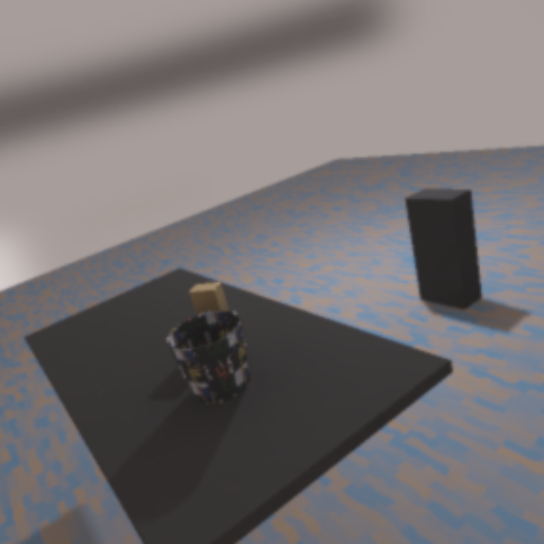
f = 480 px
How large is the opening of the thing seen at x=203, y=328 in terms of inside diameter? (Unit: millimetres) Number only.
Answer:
147
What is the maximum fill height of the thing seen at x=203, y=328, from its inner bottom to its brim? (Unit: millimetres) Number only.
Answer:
133
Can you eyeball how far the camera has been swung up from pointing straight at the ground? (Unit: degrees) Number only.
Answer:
70
